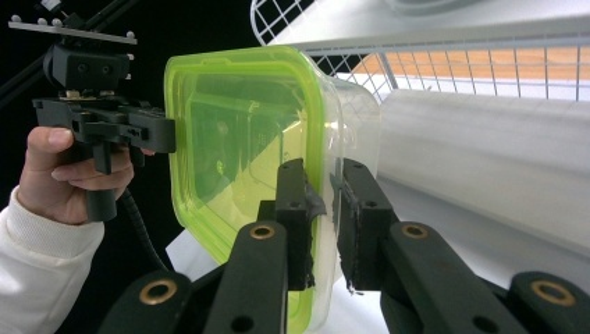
quick check: the surface at (32, 118) or the surface at (228, 45) closer to cam?
Answer:
the surface at (32, 118)
What's the camera's distance to the surface at (132, 127) in centimeters?
Answer:
22.6 cm
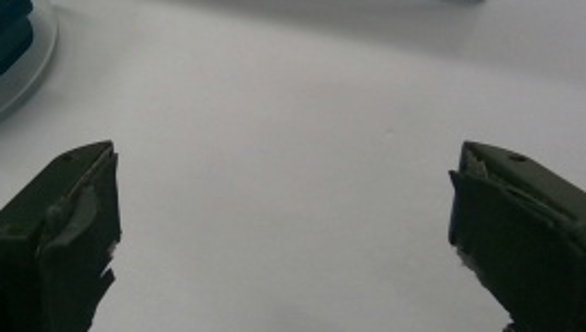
quick check: the surface at (563, 14) or the surface at (385, 258) closer to cam?
Answer:
the surface at (385, 258)
What's the camera's distance to the surface at (64, 309) in centimeters?
Answer:
6.9 cm
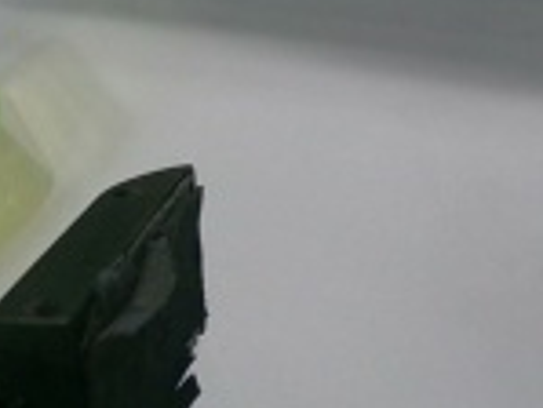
quick check: the surface at (151, 118) or the surface at (464, 278) closer to cam?
Answer:
the surface at (464, 278)
What's the camera's distance to the surface at (377, 234) in centimeters?
Answer:
25.7 cm
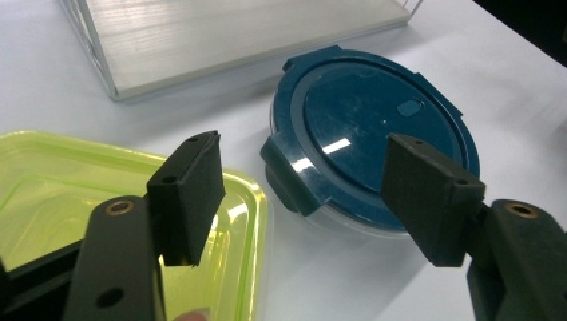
quick check: the surface at (183, 246) or the surface at (257, 26) closer to cam?
Answer:
the surface at (183, 246)
What's the camera's distance to the surface at (223, 237) in centimeters?
Answer:
19.8 cm
